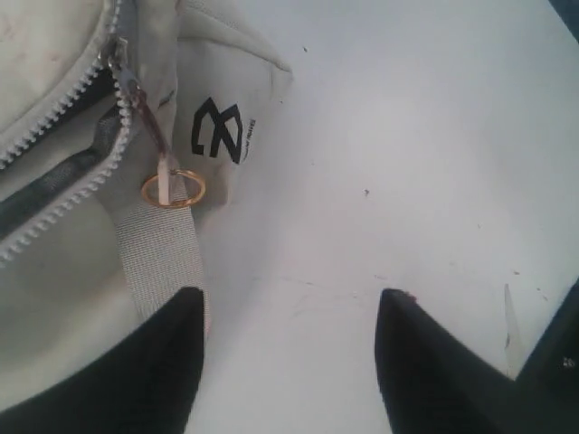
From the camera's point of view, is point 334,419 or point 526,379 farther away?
As for point 526,379 and point 334,419, the farther away is point 526,379.
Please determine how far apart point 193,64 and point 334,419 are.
Measured in 3D, the distance from point 193,64 to point 334,419 is 25.0 centimetres.
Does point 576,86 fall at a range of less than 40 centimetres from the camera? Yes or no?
No.
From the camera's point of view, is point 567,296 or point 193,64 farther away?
Of point 193,64 and point 567,296, the one sitting further away is point 567,296.
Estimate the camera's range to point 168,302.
The depth of point 168,302 is 10.3 centimetres.
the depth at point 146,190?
The distance from the camera to point 146,190 is 23.4 centimetres.
